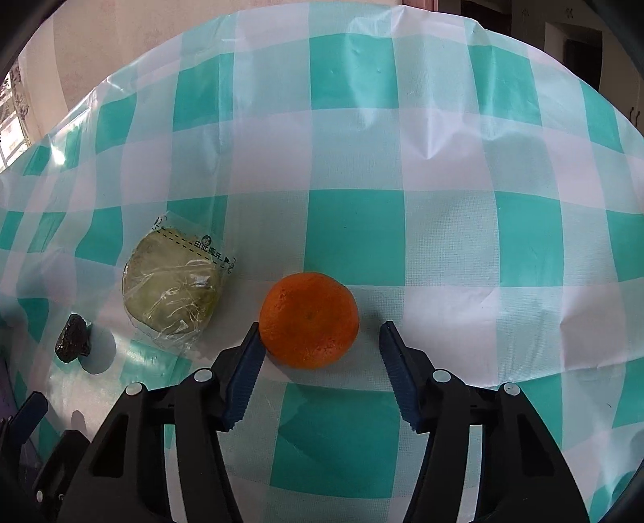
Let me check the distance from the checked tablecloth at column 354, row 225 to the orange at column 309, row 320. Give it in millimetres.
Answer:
About 66 mm.
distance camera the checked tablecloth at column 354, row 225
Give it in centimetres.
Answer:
About 13.9 cm.
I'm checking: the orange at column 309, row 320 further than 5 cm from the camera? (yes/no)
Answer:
Yes.
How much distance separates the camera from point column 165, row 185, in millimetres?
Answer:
About 158 mm.
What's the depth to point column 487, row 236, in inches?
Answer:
About 4.7 in.
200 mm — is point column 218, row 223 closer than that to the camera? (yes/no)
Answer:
Yes.
